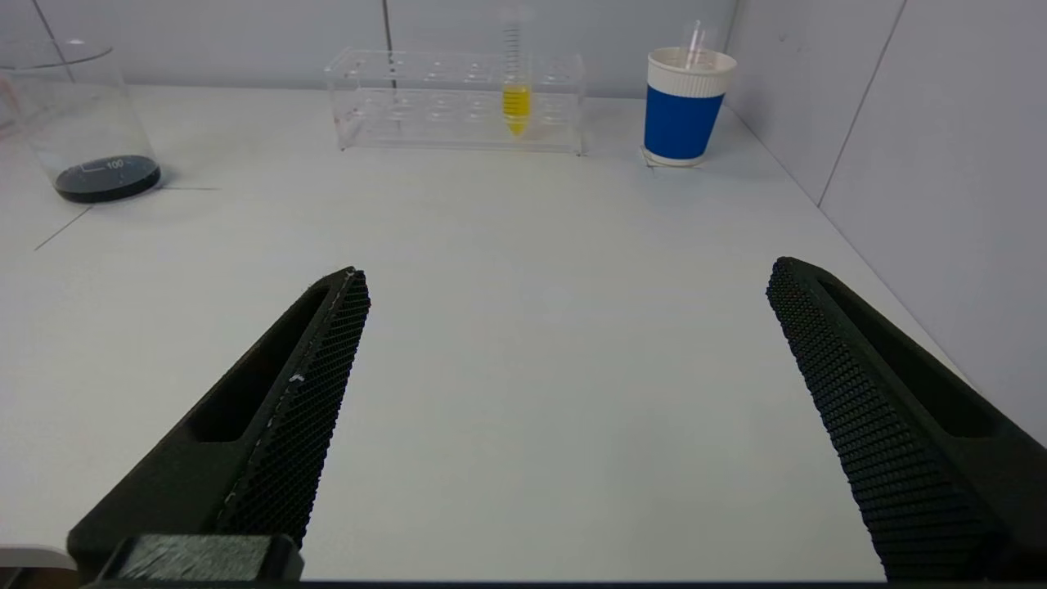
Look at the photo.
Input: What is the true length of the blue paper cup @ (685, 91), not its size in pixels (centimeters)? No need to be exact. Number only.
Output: 9
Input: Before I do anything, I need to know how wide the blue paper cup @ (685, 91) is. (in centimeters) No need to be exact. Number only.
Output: 6
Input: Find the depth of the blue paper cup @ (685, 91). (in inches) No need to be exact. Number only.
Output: 18
